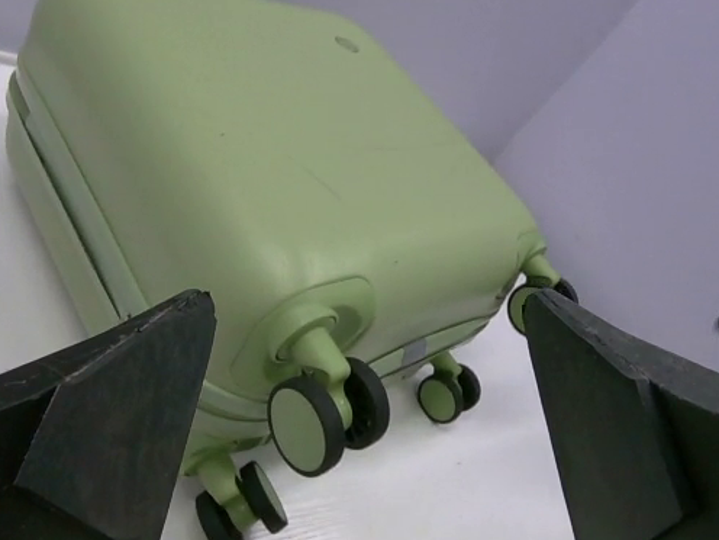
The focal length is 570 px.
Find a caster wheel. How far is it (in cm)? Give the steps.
Position in the image: (305, 420)
Edge pixels: (284, 382), (327, 469)
Span in pixels = sqrt((327 - 284)^2 + (469 - 382)^2) = 97 px
Physical span ≈ 5.2 cm
Depth = focal length * physical span / span in pixels = 570 * 5.2 / 97 = 30.6 cm
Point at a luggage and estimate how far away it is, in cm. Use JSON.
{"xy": [231, 144], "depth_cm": 37.3}
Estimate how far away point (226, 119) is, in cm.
38.8
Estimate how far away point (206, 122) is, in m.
0.375
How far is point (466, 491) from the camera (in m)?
0.586
